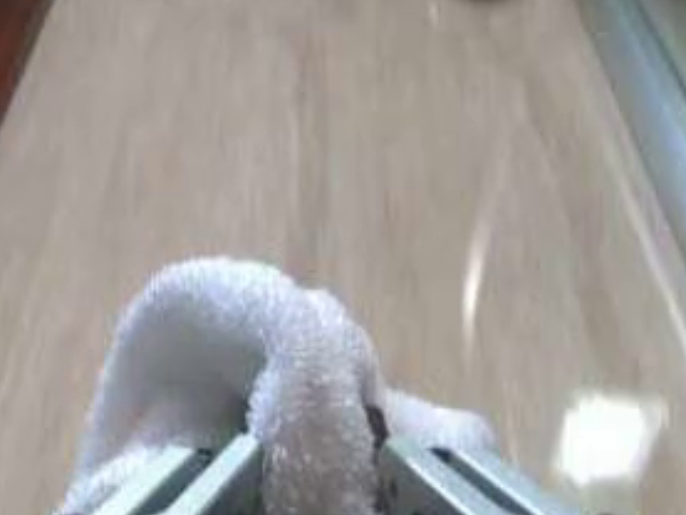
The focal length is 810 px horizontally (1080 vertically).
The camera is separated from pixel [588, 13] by 76.6 cm.
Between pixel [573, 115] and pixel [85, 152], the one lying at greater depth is pixel [573, 115].
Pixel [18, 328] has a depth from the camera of 46.1 cm.
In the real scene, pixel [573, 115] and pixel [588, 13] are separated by 13.0 cm, point to point.
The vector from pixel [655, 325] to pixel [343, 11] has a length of 34.4 cm.
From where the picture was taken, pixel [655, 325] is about 53.4 cm away.
